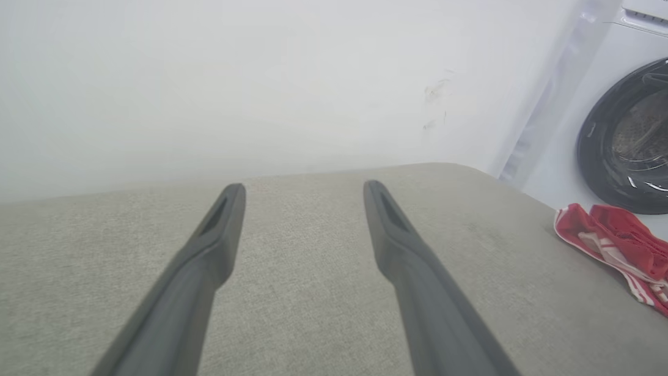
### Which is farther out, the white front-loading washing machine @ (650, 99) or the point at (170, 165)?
white front-loading washing machine @ (650, 99)

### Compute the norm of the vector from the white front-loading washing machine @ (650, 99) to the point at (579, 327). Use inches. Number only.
41.4

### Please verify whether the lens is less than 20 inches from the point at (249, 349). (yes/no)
Yes

